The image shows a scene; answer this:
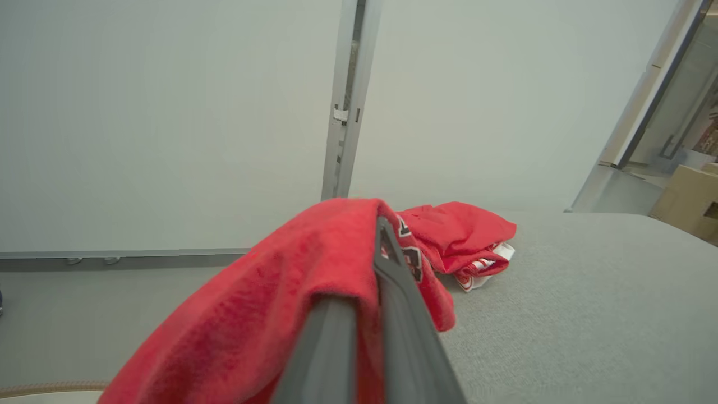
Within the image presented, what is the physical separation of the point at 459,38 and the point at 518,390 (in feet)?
2.376

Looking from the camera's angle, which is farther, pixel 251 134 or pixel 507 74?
pixel 507 74

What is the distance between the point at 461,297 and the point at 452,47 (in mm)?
613

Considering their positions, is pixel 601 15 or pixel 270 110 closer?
pixel 270 110

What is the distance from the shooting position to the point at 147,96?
1.848 feet

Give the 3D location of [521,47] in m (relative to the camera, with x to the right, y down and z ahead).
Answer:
(0.436, -0.409, 0.716)

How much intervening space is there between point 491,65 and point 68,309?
1.190 metres

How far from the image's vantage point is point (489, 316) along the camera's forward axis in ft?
1.054

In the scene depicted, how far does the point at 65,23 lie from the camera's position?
469mm

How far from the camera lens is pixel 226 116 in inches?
24.52

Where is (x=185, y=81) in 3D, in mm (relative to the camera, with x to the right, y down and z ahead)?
(-364, -253, 570)

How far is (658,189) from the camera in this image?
2436 mm

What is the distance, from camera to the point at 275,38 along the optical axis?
0.579m

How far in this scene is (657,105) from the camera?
263.1cm

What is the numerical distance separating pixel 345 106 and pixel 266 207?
342mm

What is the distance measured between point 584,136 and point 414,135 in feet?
2.080

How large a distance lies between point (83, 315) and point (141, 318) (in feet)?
0.414

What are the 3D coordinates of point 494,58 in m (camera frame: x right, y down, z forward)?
(0.360, -0.377, 0.715)

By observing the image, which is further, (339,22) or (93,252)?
(93,252)

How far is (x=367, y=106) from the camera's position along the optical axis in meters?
0.699

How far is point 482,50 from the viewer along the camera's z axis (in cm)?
69.7
